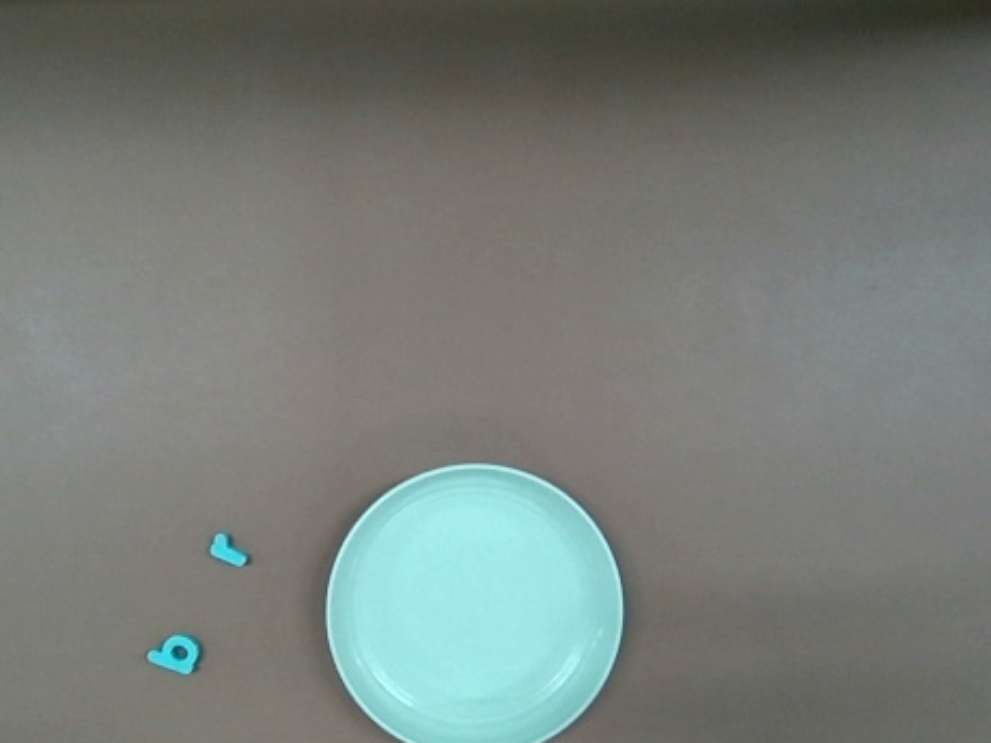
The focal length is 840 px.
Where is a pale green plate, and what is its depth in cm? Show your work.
Pixel: (472, 595)
Endpoints: (328, 611), (621, 611)
Size in pixels = 621 - 328 = 293 px
Actual size ~ 19.6 cm
Depth = focal length * actual size / size in pixels = 840 * 19.6 / 293 = 56.2 cm
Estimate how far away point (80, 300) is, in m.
0.569
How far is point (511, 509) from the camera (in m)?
0.573
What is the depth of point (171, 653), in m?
0.575
